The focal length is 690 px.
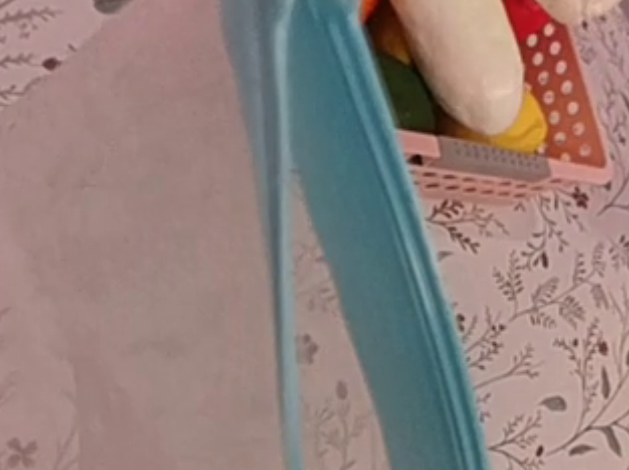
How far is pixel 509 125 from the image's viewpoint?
0.354 m

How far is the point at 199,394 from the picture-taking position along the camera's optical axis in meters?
0.302

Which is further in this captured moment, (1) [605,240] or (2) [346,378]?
(1) [605,240]

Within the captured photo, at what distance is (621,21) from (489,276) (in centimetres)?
40.1

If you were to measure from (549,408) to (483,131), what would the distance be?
0.184 metres

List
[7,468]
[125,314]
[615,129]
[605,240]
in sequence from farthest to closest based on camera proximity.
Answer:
[615,129], [605,240], [125,314], [7,468]

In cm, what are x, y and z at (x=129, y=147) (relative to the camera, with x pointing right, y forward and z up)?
(-9.0, 32.5, 4.4)

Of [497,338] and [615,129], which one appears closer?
[497,338]

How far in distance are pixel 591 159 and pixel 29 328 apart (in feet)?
1.070

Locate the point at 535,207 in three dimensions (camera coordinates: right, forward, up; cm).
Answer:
(15.5, 46.6, 2.1)

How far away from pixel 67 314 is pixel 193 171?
97 mm

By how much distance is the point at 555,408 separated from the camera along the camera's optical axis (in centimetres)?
41.3

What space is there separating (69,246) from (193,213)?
0.064 metres

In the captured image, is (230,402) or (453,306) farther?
(453,306)

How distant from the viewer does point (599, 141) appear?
0.390 meters

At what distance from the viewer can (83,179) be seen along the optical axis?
0.308m

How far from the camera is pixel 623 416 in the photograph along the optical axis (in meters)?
0.448

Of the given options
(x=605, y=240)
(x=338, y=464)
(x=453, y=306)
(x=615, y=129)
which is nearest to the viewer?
(x=338, y=464)

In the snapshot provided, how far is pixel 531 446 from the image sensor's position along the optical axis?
1.289 ft

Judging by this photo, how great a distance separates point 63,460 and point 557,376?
311mm

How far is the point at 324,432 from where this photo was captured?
12.85 inches

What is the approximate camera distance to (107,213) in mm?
309

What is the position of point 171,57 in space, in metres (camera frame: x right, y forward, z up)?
(-0.076, 0.354, 0.096)
